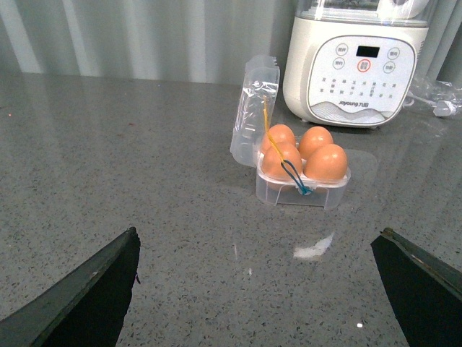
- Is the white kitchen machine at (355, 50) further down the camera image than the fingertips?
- no
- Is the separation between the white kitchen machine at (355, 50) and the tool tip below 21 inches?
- yes
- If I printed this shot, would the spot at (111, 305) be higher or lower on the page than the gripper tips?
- lower
